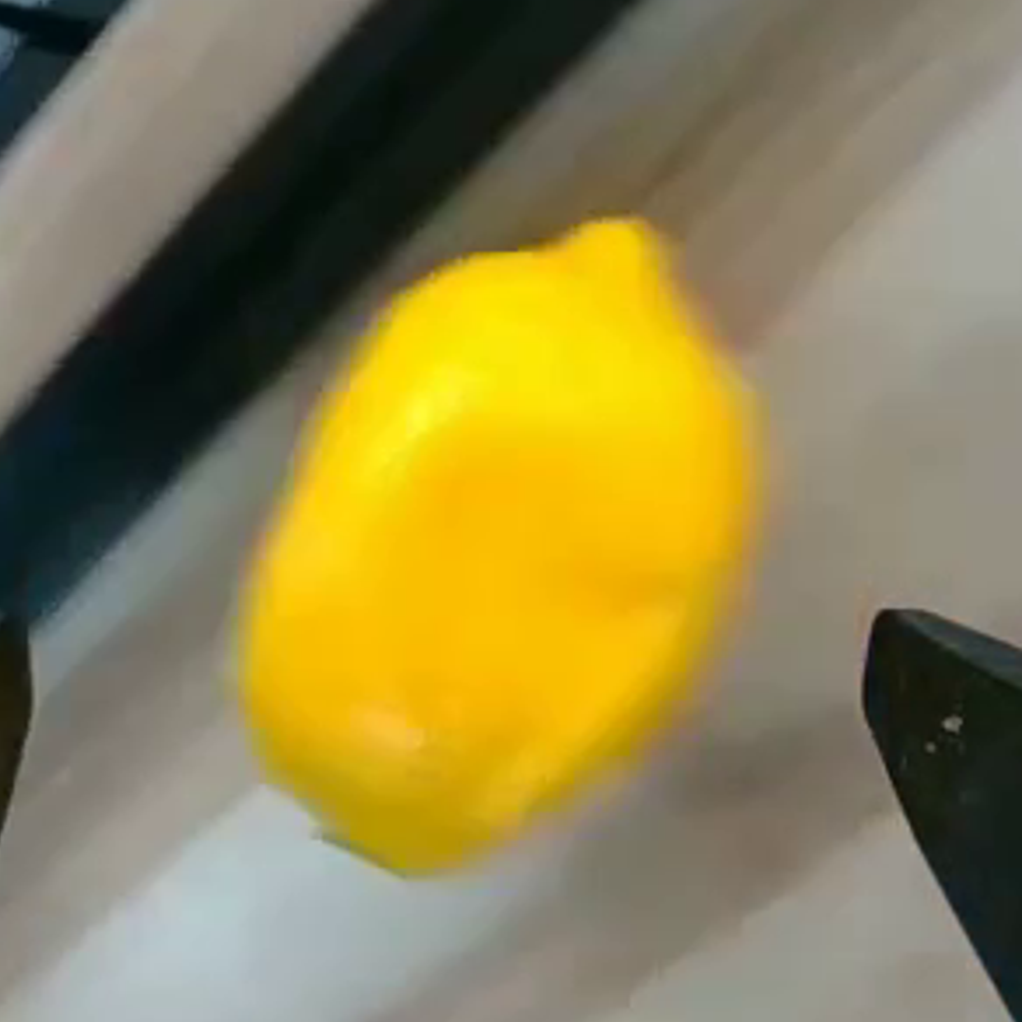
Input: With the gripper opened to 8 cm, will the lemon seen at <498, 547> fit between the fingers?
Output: yes
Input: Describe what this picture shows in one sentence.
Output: A yellow lemon is seen up close between the dark jaws of a gripper, against a blurry greyish-beige background with a dark diagonal band.
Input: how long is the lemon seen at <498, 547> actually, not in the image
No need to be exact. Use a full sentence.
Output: The object referred to as the lemon seen at <498, 547> is roughly 7 cm long.
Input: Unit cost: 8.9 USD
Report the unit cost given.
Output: 8.9 USD
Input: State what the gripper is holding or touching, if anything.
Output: The gripper doesn't appear to be holding or touching anything.
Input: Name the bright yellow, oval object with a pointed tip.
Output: A lemon
